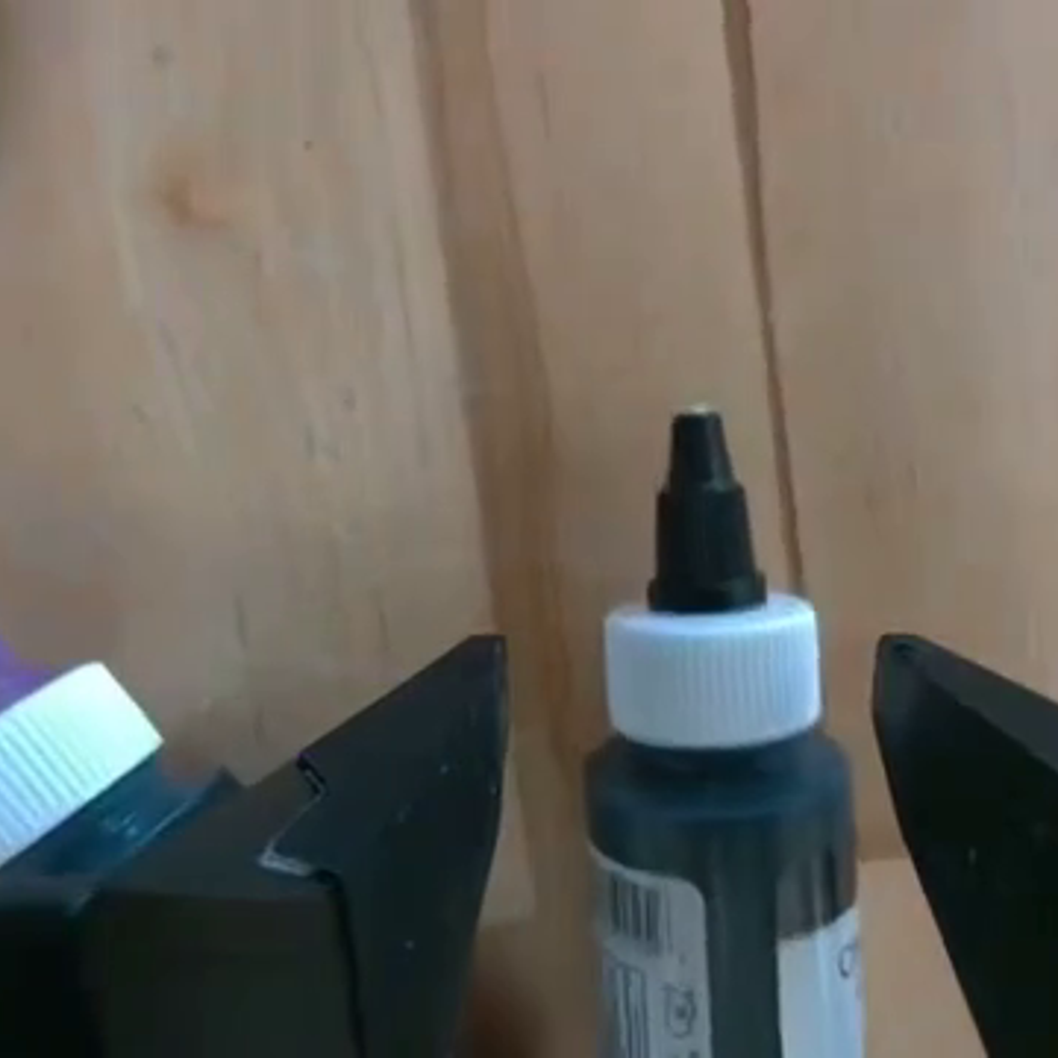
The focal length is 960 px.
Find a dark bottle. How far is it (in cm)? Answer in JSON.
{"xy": [721, 803], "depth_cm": 10.0}
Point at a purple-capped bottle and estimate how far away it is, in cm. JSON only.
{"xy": [42, 794], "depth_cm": 10.4}
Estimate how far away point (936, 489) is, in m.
0.144
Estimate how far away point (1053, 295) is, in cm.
14.3
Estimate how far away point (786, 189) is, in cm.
13.8
